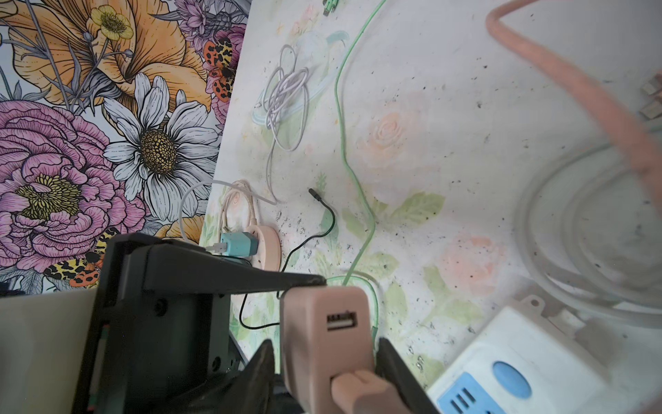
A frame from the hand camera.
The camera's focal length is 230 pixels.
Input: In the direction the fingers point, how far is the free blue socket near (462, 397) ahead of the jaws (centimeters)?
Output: Roughly 2.6 centimeters.
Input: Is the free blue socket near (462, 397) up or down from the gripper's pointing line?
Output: You'd move down.
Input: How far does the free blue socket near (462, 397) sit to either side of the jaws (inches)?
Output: Best guess: 3.7 inches to the right.
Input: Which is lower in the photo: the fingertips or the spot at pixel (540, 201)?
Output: In the photo, the fingertips appear lower than the spot at pixel (540, 201).
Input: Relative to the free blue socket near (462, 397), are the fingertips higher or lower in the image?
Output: The fingertips are higher in the image.
